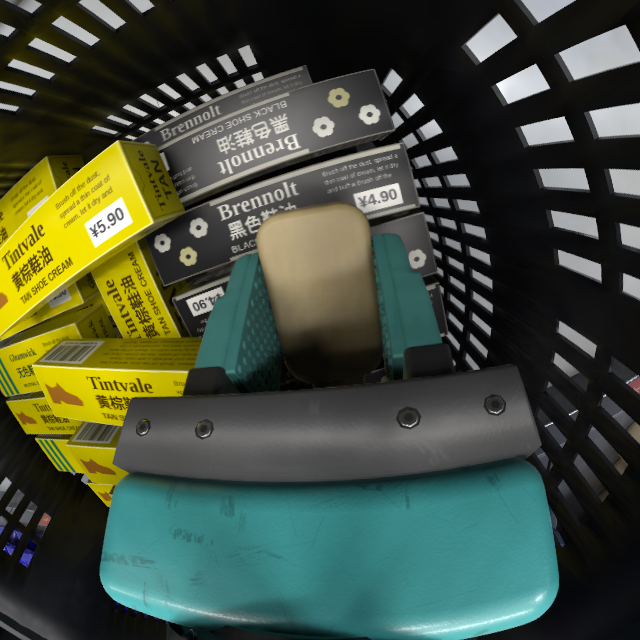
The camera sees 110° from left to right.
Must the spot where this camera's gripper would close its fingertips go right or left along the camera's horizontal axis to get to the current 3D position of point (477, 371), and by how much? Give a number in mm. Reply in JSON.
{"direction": "right", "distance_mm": 31}

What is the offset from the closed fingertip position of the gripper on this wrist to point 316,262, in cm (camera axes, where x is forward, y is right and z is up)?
(-1.7, -0.3, 0.4)

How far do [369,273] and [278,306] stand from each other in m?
0.04

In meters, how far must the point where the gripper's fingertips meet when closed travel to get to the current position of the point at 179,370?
0.08

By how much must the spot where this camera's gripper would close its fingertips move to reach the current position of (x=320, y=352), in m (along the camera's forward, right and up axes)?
(-0.002, -0.001, -0.028)

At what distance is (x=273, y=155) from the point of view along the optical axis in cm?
14.1

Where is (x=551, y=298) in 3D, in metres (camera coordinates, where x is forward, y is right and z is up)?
(0.127, 0.106, 0.010)

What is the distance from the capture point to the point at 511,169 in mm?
115

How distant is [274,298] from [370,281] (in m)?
0.04

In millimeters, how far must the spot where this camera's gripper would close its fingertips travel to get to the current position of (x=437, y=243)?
160

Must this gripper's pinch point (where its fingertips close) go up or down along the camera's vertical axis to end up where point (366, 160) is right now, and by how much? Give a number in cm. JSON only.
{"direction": "up", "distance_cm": 5.9}

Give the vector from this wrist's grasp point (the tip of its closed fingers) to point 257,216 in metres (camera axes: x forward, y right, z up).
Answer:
(0.022, -0.032, 0.034)

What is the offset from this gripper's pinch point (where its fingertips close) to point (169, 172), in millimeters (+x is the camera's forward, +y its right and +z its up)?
(12, -76, 58)

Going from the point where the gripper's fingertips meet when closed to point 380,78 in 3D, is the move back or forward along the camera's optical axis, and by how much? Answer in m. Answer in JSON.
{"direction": "forward", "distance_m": 0.022}

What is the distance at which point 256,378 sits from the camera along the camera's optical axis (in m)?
0.10

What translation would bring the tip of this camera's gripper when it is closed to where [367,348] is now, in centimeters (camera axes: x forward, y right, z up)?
(-0.3, 1.7, -2.6)

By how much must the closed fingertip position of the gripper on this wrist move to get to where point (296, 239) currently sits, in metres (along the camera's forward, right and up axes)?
(-0.020, -0.010, 0.012)

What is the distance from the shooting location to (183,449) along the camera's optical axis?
6.5 cm

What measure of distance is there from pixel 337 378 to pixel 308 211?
6.6cm

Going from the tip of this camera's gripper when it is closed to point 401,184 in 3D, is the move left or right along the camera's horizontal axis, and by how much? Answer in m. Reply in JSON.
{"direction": "right", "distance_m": 0.037}
